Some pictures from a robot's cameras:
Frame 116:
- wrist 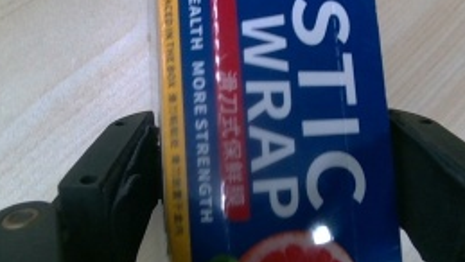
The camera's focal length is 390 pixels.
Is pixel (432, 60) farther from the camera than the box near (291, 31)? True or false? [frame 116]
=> true
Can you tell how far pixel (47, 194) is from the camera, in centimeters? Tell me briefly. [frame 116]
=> Roughly 12.1 cm.
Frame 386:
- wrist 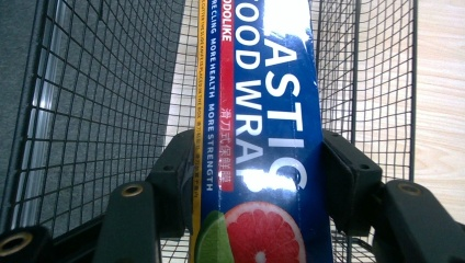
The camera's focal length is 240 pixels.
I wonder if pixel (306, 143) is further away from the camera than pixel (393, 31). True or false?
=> false
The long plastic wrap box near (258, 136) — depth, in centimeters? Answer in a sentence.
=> It's about 8.5 cm away.
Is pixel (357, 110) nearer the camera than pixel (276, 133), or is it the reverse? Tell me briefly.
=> Pixel (276, 133).
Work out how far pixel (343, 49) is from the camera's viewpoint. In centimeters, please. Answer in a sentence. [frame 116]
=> I'd estimate 8.2 cm.
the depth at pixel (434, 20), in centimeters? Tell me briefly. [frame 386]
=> Looks like 35.0 cm.
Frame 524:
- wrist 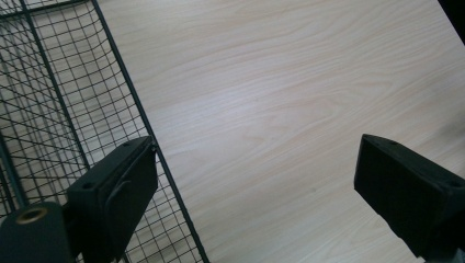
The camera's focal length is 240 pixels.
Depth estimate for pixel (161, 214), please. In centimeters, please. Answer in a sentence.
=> It's about 26.2 cm away.
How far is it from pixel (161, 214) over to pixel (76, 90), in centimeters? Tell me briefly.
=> Close to 17.0 cm.
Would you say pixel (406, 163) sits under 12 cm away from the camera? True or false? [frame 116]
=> true
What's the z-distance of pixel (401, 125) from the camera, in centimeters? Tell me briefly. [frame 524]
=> About 35.6 cm from the camera.
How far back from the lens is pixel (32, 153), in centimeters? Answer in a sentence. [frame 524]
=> That's 24.4 cm.
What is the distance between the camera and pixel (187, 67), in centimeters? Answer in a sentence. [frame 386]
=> That's 32.9 cm.
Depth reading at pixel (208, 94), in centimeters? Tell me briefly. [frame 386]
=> Somewhere near 8.7 cm.
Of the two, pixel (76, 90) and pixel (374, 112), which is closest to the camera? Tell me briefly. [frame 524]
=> Pixel (76, 90), it seems.
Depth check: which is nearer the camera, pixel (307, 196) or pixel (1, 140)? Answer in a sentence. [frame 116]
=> The closer one is pixel (307, 196).
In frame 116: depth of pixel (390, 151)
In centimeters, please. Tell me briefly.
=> Around 8.3 cm.
